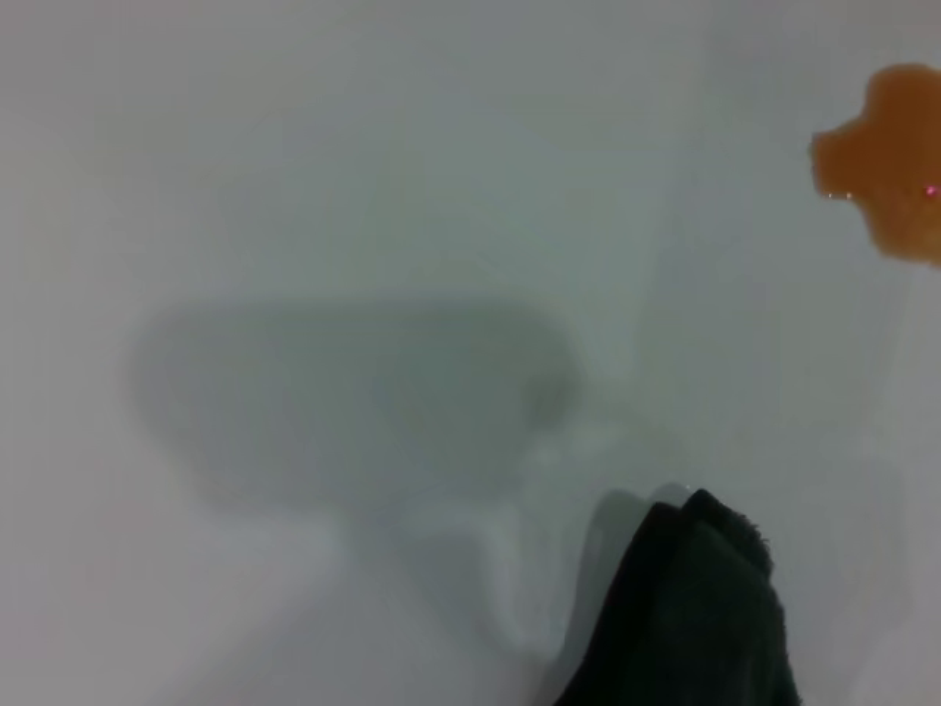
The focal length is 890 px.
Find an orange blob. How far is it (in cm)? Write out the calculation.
Location: (890, 163)
Edges: (875, 74), (875, 244)
Size in the image = 244 - 74 = 170 px
Real size ≈ 4.6 cm
Distance = focal length * real size / size in the image = 890 * 4.6 / 170 = 24.1 cm
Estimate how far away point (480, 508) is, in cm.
21.2
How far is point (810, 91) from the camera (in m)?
0.234
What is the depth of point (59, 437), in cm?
21.4
